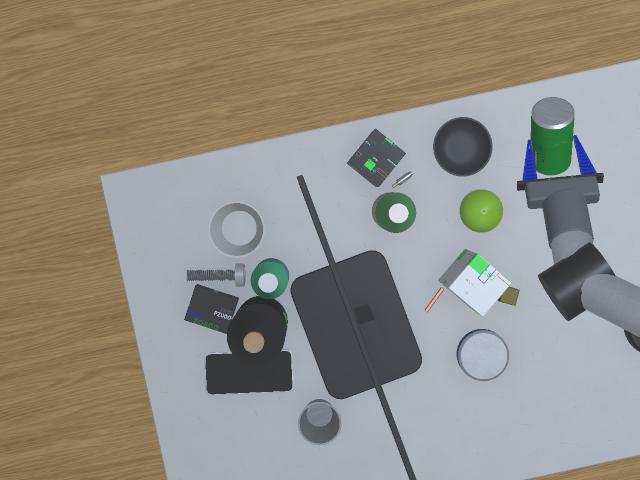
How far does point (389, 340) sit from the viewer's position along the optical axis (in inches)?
87.99

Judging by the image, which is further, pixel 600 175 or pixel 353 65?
pixel 353 65

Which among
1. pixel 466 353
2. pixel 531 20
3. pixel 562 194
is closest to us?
pixel 562 194

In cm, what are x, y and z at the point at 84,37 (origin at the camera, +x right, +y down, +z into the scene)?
(-52.3, -45.0, 295.6)

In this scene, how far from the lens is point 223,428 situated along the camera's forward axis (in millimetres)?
2249

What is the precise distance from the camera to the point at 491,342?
2.211 metres

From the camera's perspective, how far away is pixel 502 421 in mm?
2251

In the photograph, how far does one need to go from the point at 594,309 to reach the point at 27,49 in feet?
5.168

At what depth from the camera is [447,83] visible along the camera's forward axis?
296.4cm

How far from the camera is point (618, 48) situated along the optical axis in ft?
9.722

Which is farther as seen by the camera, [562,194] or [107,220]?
[107,220]

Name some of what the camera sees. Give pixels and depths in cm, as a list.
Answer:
- phone (246, 377): 223.8 cm
- bottle (258, 331): 195.2 cm

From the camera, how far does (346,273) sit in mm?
2230

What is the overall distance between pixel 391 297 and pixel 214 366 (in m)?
0.319

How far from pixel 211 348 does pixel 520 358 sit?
0.522 m

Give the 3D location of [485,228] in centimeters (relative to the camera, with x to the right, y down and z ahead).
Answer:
(27.2, -1.9, 218.4)

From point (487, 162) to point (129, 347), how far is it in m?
1.108

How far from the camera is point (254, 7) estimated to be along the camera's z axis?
295.5 centimetres
